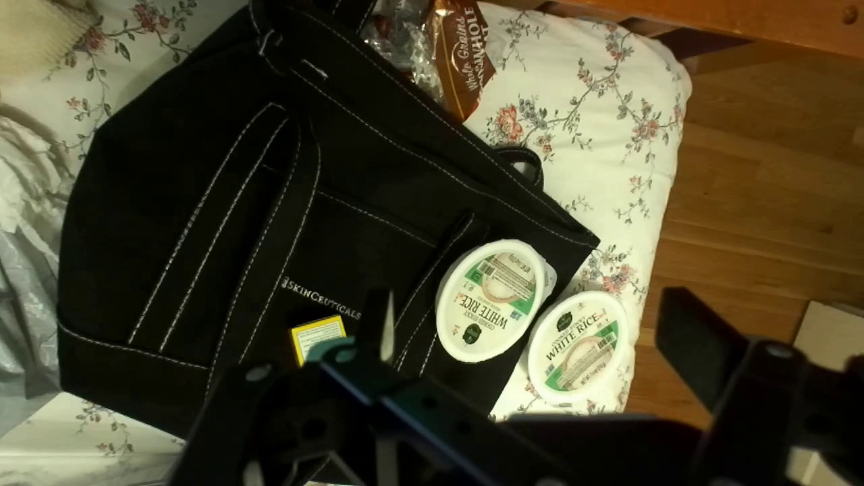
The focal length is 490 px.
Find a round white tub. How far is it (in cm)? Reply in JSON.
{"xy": [490, 304], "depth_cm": 50.4}
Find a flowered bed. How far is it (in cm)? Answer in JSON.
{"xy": [595, 128], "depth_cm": 52.9}
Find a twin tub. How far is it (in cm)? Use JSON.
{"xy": [577, 347], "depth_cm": 55.4}
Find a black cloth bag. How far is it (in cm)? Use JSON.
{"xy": [368, 249], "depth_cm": 48.1}
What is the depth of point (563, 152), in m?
0.526
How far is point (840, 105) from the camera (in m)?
1.410
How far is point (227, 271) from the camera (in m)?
0.437
